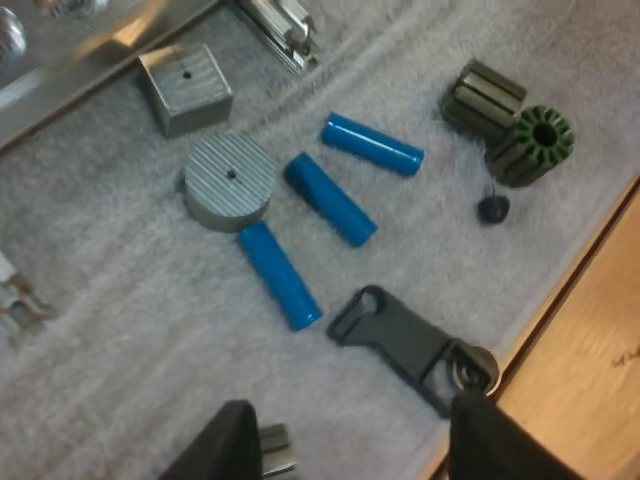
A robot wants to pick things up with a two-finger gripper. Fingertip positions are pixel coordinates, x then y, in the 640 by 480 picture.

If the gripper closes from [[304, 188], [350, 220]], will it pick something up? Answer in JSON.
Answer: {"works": false, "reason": "too_narrow"}

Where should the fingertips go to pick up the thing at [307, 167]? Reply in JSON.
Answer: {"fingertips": [[305, 223], [349, 183]]}

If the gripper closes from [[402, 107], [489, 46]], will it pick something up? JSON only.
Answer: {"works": false, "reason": "slips"}

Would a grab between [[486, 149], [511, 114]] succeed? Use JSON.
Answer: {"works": false, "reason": "too_narrow"}

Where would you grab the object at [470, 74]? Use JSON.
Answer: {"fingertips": [[467, 165], [529, 99]]}

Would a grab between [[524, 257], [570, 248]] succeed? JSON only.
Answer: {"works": false, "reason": "misses"}

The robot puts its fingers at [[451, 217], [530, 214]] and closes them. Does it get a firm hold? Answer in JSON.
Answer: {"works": true}

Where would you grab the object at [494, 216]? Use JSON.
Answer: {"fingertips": [[472, 187], [507, 238]]}

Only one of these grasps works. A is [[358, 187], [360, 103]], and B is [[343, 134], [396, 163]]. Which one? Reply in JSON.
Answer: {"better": "A", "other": "too_narrow"}

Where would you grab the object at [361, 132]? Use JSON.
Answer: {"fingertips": [[360, 174], [378, 124]]}

